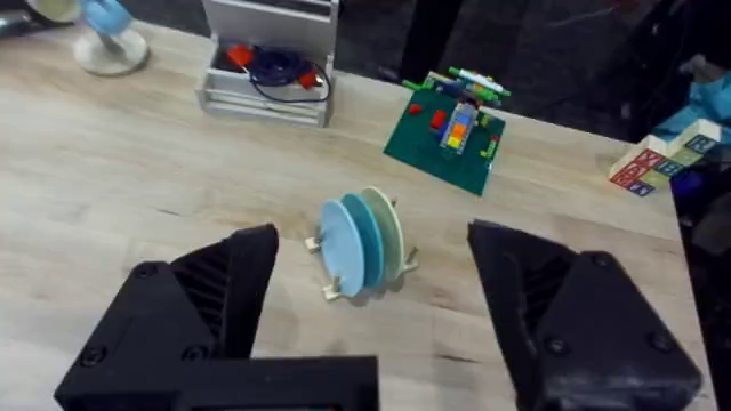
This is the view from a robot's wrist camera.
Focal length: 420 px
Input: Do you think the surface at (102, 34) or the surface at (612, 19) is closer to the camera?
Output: The surface at (102, 34).
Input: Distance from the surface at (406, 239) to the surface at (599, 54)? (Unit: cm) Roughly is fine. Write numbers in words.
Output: Two hundred sixteen centimetres.
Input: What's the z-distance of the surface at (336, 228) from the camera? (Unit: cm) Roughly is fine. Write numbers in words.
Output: Forty-eight centimetres.
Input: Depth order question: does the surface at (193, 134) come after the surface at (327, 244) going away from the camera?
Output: Yes.
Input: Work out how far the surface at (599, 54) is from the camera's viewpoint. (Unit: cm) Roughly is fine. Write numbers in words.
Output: Two hundred twenty centimetres.
